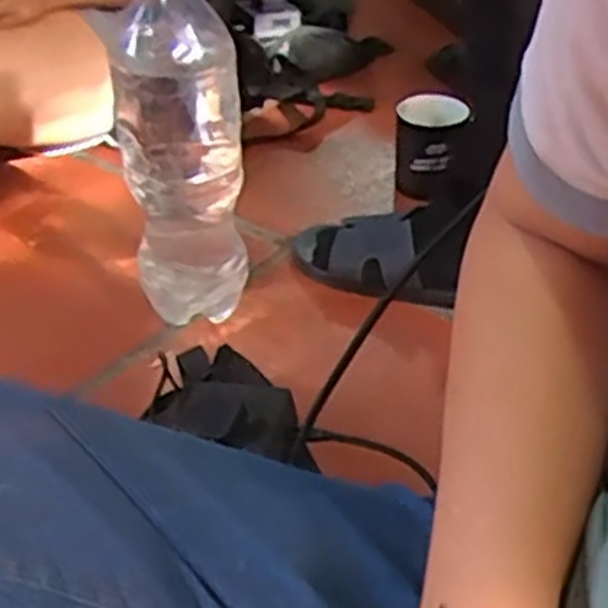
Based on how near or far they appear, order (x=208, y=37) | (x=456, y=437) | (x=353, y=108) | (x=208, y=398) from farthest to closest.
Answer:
(x=353, y=108) → (x=208, y=37) → (x=208, y=398) → (x=456, y=437)

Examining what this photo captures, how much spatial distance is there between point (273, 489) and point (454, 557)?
11.2 cm

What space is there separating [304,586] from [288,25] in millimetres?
1033

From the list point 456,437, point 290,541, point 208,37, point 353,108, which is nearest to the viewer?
point 456,437

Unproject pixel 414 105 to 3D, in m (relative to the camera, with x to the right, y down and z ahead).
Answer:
(0.125, -0.223, 1.005)

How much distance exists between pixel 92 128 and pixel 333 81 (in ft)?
1.126

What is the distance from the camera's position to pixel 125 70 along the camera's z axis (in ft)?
2.327

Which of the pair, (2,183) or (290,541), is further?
(2,183)

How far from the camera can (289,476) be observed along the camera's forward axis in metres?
0.419

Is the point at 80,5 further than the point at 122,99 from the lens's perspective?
Yes

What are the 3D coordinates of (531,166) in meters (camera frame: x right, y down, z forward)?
(0.081, -0.049, 0.312)

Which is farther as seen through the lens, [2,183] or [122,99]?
[2,183]

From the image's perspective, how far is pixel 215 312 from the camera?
2.780ft

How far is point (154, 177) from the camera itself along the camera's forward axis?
2.502ft

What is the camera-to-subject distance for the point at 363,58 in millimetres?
1303

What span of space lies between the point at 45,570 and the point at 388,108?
3.182ft

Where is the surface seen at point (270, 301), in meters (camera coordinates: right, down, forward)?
(-0.033, -0.002, 0.876)

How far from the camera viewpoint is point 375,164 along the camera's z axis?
1.083 m

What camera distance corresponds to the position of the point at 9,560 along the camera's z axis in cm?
36.7

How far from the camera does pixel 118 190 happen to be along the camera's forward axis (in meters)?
1.051

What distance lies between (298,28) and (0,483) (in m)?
0.948

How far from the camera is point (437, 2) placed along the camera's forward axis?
60.73 inches

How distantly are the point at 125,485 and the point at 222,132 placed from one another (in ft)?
1.438
